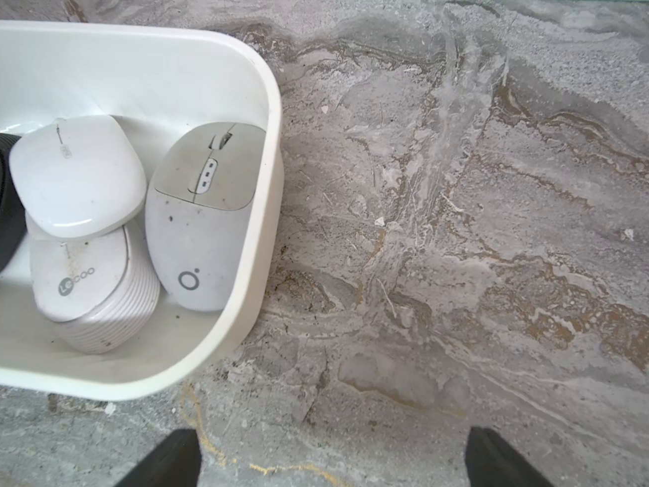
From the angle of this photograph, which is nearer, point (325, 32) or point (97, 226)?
point (97, 226)

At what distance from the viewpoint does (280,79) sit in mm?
248

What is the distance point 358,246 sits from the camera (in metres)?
0.20

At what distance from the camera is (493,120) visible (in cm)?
22.1

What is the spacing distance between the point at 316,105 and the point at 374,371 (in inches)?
6.65

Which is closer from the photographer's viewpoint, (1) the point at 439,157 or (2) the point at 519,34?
(1) the point at 439,157

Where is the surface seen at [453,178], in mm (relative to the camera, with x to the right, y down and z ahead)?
(82, -38, 211)

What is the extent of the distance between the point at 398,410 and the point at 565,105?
212 millimetres

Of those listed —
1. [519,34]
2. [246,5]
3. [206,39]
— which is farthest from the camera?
[246,5]

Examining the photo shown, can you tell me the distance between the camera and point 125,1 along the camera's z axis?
0.29 metres

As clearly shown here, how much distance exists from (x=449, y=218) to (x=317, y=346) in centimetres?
10.8

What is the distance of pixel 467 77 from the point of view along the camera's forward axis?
0.23m

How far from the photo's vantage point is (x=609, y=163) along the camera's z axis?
0.670 feet

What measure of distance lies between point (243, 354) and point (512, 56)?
25.9cm

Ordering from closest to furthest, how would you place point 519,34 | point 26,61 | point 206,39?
1. point 206,39
2. point 26,61
3. point 519,34

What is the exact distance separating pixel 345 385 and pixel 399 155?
0.451ft

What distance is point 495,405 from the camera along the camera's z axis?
17.0 cm

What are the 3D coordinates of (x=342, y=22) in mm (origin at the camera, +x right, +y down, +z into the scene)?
(15, -155, 259)

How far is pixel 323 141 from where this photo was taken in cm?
22.9

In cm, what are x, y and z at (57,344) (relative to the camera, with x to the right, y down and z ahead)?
(-15.1, 5.4, 19.4)

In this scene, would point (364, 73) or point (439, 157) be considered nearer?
point (439, 157)

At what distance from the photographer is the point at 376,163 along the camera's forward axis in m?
0.22

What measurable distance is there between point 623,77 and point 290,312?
0.867 feet
